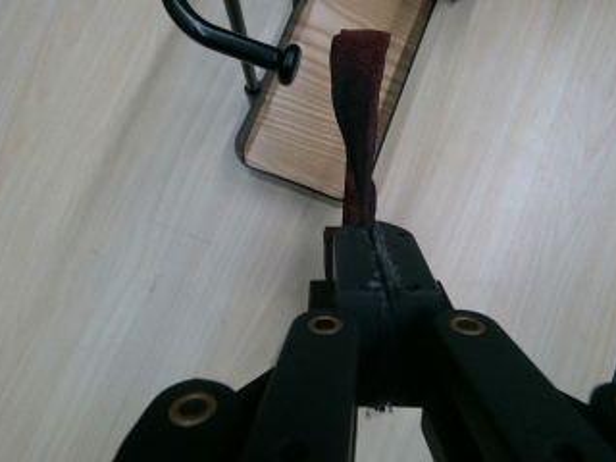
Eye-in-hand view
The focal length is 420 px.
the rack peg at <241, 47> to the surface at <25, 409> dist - 31.1 cm
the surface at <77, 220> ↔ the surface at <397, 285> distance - 30.5 cm
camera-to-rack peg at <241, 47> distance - 13.5 cm
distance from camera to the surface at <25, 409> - 30.8 cm
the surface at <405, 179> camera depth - 31.9 cm
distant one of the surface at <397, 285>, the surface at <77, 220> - the surface at <77, 220>
